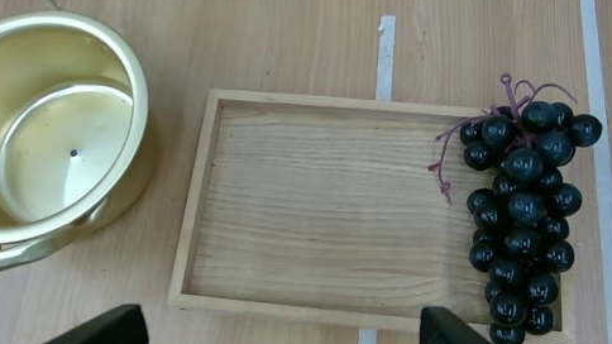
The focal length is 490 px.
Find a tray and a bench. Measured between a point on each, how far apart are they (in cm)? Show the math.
Tray: pixel (310, 201), depth ≈ 35.4 cm
Bench: pixel (310, 12), depth ≈ 41.3 cm
Gap in the image plane ≈ 15.8 cm
Depth gap = 41.3 − 35.4 = 5.9 cm
Total distance = √(gap in the image plane² + depth gap²) = √(15.8² + 5.9²) = 16.9 cm
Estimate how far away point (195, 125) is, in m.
0.386
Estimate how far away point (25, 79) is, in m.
0.365
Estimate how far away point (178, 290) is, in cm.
32.3
